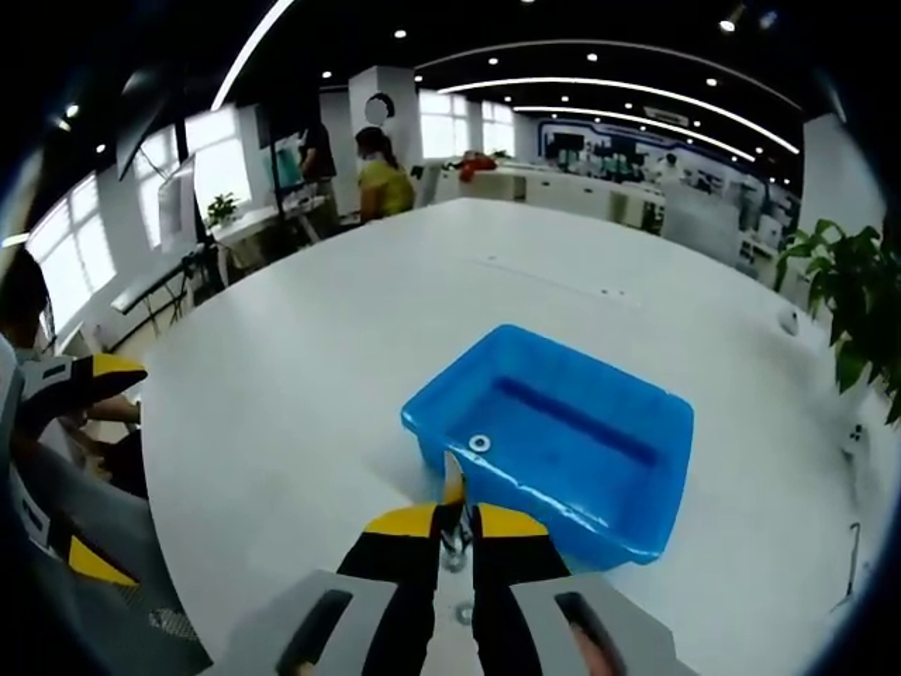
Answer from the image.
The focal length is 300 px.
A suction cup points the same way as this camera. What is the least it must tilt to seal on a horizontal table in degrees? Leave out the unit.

55

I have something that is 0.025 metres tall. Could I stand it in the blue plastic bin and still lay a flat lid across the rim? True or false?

true

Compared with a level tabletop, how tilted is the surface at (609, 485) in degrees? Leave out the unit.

1

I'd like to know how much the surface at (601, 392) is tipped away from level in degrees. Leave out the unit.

82

